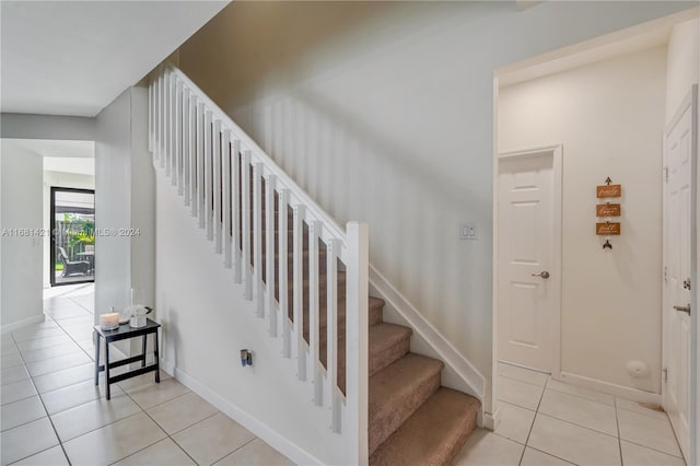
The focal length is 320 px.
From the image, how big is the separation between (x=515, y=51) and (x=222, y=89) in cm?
356

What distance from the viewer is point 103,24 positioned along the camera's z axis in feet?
6.37

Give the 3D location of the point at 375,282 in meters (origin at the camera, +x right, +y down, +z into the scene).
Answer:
(0.22, 0.42, 2.72)

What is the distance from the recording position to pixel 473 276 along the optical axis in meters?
2.22

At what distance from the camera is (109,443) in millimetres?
1926

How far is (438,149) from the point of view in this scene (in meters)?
2.37

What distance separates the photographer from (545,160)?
120 inches

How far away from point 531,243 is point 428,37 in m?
2.10

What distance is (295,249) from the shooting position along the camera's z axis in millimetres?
1730

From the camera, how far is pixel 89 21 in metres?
1.90

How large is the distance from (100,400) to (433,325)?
2.55 meters

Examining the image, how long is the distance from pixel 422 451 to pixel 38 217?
17.9ft

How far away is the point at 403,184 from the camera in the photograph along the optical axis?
257 cm

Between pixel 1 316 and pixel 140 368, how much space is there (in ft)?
8.69

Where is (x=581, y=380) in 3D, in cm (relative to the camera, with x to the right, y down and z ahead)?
(201, 128, 279)

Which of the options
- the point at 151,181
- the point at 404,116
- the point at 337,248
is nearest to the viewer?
the point at 337,248

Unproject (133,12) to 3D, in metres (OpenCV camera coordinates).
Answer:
(-1.24, -1.27, 1.85)

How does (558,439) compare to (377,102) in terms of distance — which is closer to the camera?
(558,439)

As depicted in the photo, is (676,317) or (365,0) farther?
(365,0)

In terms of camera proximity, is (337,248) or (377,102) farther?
(377,102)

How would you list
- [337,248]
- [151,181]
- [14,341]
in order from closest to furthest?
[337,248] < [151,181] < [14,341]

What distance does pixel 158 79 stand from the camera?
2.92 m

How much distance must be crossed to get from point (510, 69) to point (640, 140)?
4.46 ft
